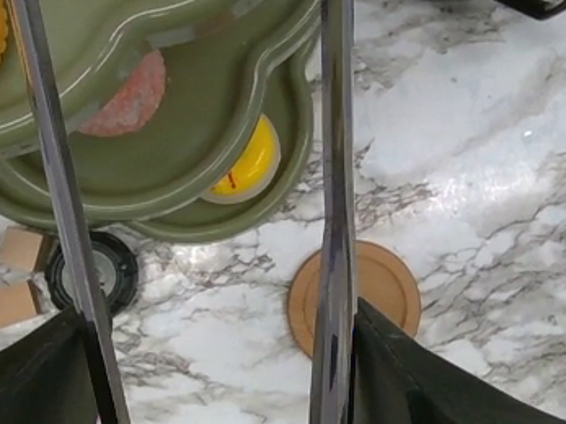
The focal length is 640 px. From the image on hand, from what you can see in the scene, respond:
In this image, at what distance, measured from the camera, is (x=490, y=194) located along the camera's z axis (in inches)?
17.79

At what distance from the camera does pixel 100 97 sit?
187 millimetres

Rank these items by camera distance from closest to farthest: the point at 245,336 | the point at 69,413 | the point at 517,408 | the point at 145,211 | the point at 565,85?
the point at 517,408 → the point at 69,413 → the point at 145,211 → the point at 245,336 → the point at 565,85

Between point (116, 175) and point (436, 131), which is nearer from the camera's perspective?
point (116, 175)

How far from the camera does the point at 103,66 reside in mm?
183

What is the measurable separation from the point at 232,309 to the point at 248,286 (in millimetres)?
19

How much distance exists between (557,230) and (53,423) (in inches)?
16.46

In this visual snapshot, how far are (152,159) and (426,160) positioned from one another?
0.732 feet

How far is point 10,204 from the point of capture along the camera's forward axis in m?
0.41

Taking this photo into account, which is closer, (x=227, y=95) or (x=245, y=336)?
(x=227, y=95)

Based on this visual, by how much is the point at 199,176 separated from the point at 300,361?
7.45 inches

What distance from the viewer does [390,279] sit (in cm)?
43.5

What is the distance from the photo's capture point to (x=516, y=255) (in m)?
0.45

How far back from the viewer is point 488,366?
17.34 inches

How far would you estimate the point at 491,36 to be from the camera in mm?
463

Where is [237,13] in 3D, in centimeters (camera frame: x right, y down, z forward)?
(-1.4, -6.0, 19.6)

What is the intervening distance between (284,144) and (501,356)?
0.21 metres

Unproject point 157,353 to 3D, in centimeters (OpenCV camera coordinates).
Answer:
(-8.5, 9.5, 42.6)

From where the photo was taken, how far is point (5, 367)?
0.10 meters

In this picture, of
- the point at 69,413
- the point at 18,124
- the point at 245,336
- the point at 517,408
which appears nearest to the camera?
the point at 517,408

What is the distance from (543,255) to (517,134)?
0.09 m

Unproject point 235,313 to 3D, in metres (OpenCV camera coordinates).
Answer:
(-0.032, 0.069, 0.432)

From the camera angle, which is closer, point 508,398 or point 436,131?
point 508,398
